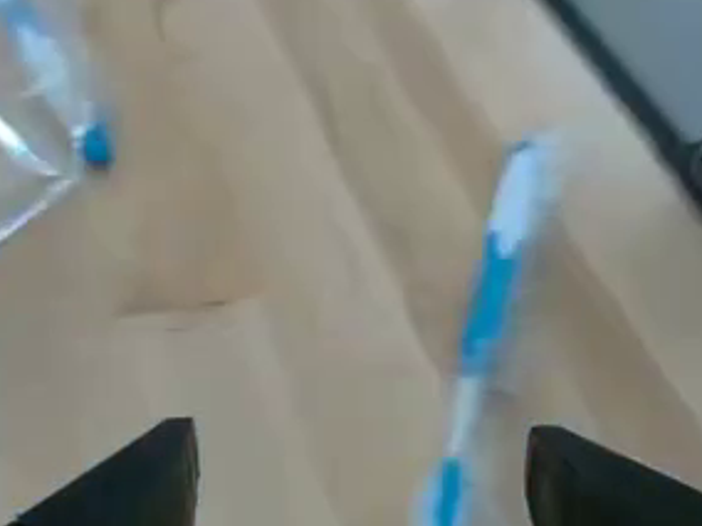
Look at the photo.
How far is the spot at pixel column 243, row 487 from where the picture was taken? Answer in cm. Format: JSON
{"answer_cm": 20.7}
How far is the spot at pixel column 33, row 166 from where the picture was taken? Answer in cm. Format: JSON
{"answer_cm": 25.8}
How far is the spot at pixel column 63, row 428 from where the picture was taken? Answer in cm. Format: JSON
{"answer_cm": 20.4}
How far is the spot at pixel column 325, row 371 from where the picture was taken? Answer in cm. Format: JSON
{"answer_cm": 23.6}
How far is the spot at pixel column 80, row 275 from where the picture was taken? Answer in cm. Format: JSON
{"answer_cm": 23.7}
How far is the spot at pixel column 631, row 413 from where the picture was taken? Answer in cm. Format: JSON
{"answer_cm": 25.4}
